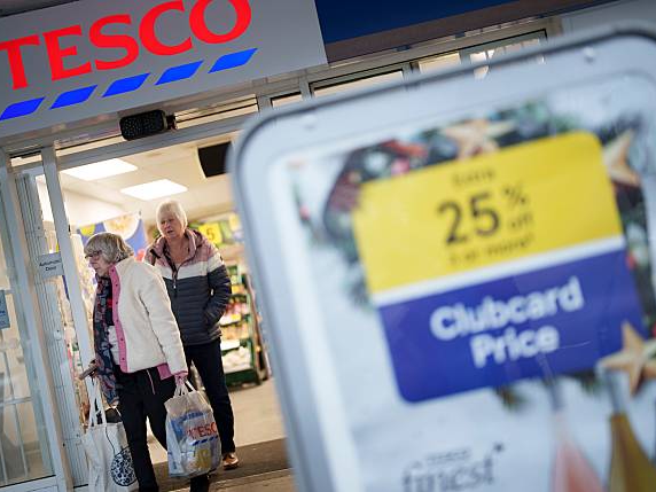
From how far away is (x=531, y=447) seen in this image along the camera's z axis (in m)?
1.78

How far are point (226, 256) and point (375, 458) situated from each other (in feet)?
41.8

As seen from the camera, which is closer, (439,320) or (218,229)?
(439,320)

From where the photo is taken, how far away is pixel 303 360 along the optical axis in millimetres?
1752

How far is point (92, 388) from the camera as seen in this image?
17.4 feet

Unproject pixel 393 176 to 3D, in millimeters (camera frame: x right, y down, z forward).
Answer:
(125, -132, 1813)

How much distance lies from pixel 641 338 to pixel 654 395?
107 millimetres

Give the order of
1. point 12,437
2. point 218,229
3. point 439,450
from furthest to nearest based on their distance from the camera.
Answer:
point 218,229 > point 12,437 > point 439,450

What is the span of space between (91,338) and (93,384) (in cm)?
93

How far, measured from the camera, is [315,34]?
5.68m

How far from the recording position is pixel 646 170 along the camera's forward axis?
1.81 meters

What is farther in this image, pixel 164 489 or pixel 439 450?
pixel 164 489

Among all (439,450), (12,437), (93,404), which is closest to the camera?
(439,450)

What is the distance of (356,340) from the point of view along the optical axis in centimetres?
177

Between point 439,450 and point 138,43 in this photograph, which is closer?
point 439,450

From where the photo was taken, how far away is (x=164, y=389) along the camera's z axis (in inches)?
203

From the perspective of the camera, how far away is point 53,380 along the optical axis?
6.18m

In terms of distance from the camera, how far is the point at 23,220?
622cm

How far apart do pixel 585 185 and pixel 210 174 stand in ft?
25.8

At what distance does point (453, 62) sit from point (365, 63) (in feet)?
2.04

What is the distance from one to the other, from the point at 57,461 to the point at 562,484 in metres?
4.85

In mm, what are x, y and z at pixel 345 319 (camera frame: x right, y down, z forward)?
(33, 136, 1775)

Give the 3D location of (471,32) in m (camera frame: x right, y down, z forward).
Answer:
(0.89, -1.31, 5.90)
